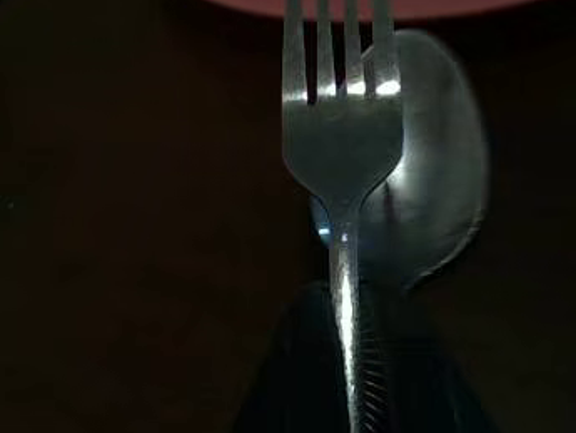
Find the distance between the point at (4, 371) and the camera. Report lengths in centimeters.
roughly 14.8 cm
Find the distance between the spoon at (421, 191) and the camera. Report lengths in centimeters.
roughly 13.0 cm
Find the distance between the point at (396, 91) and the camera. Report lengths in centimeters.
roughly 13.0 cm
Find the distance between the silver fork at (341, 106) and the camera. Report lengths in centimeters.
roughly 12.9 cm
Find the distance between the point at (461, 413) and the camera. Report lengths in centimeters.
roughly 7.7 cm
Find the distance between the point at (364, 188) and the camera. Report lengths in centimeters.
roughly 12.0 cm
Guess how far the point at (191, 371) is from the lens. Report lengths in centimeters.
roughly 13.8 cm
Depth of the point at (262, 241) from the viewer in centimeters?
roughly 15.4 cm
